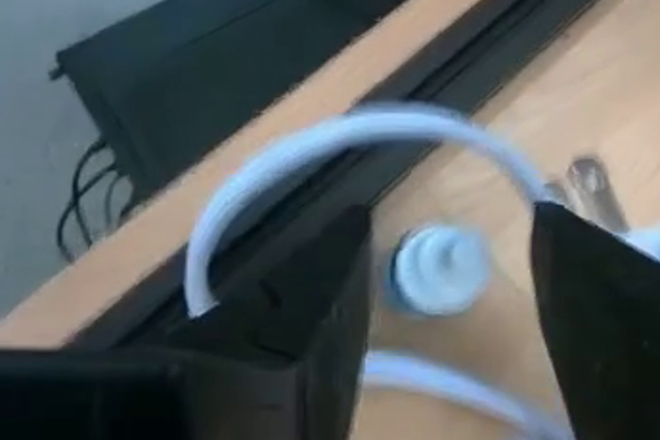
| the tiny pale-topped food coloring bottle width across | 1.0 inches |
